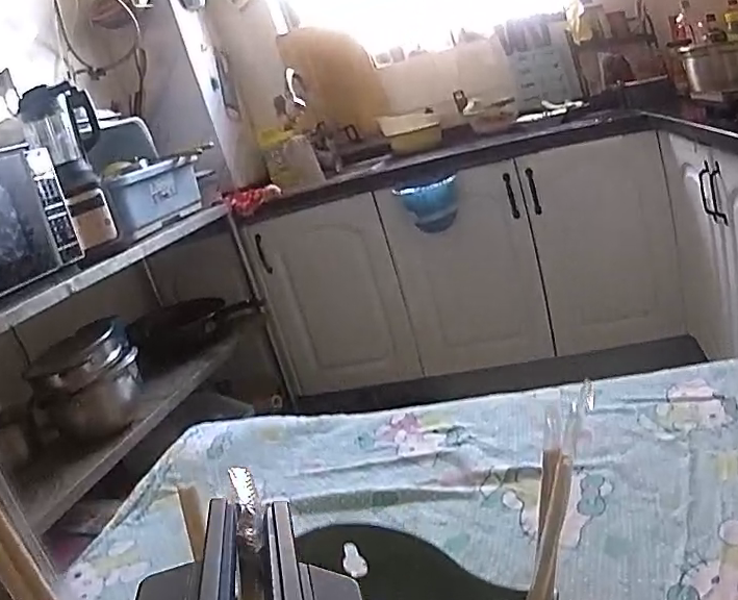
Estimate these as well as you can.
What's the distance to the spot at (618, 72) from the camera position (feet)?

Roughly 6.2 ft from the viewpoint.

What's the distance to the spot at (709, 343) from the camera position (feet)?

Roughly 4.9 ft from the viewpoint.

What's the distance to the spot at (254, 561) from the camera position (feet)?

Roughly 0.3 ft from the viewpoint.

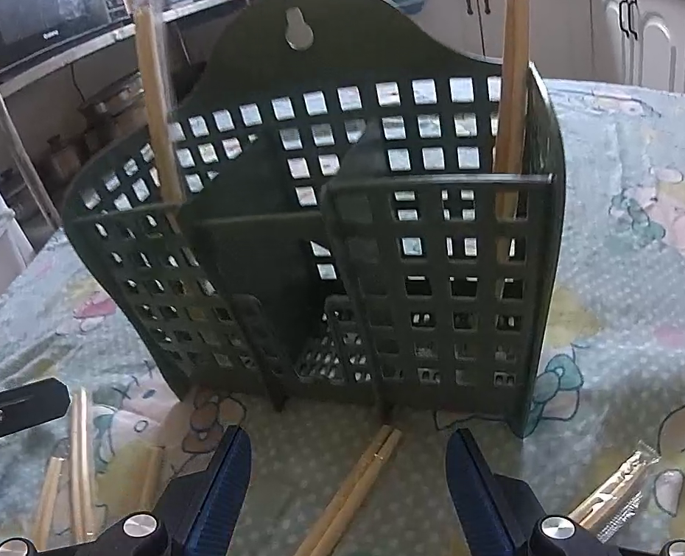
What's the distance to the spot at (484, 156) from the camera position (feet)?

Roughly 0.6 ft from the viewpoint.

What's the distance to the matt green plastic lattice basket at (353, 256) from the camera position (feet)?

Roughly 0.4 ft from the viewpoint.

What's the distance to the spot at (96, 521) from the camera position (feet)?

Roughly 0.5 ft from the viewpoint.

